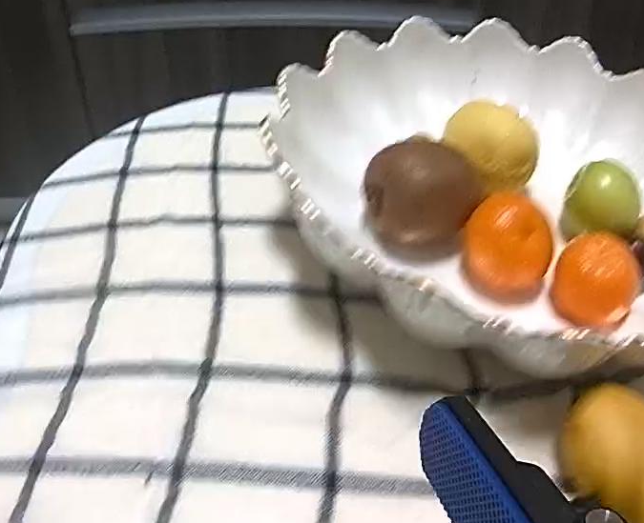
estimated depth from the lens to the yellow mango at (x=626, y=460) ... 200mm
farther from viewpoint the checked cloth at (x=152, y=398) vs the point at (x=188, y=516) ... the checked cloth at (x=152, y=398)
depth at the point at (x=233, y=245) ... 323mm
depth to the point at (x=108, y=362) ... 258mm
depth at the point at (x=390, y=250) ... 314mm
